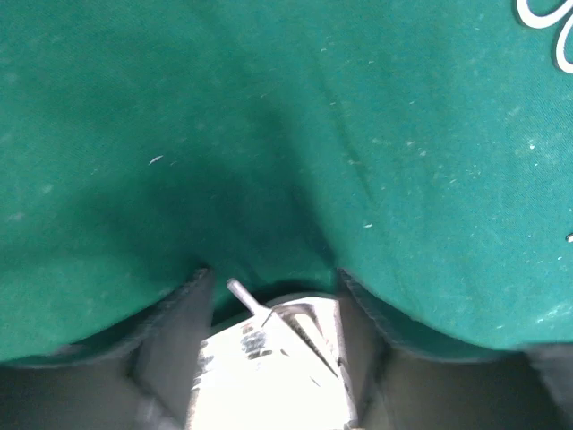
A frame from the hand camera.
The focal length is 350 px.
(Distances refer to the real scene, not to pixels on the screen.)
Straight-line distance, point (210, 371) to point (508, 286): 0.176 meters.
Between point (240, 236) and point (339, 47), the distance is 0.079 meters.
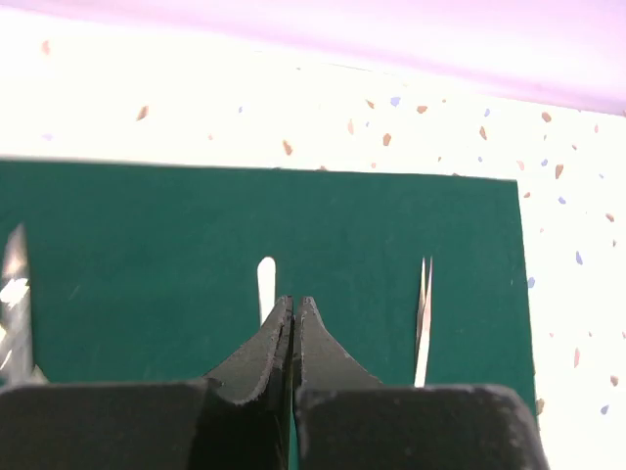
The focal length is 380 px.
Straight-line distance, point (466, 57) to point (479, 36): 0.034 meters.
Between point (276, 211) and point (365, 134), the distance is 0.115 meters.
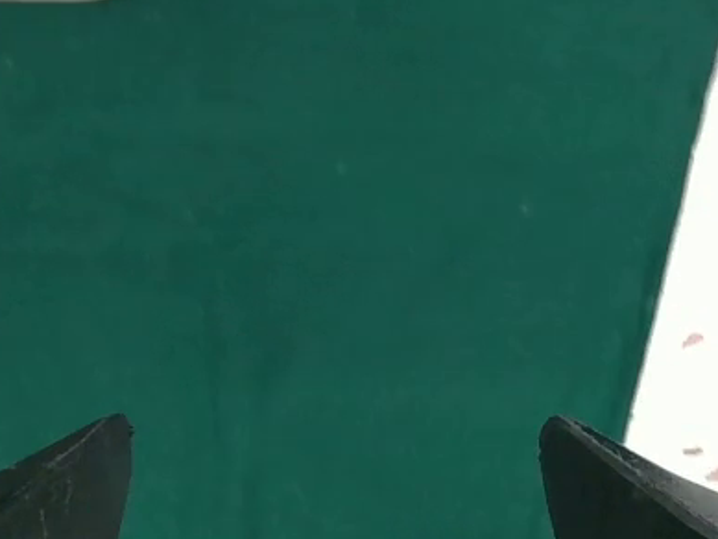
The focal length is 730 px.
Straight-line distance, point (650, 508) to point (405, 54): 0.199 meters.
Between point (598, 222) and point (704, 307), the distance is 0.062 meters.
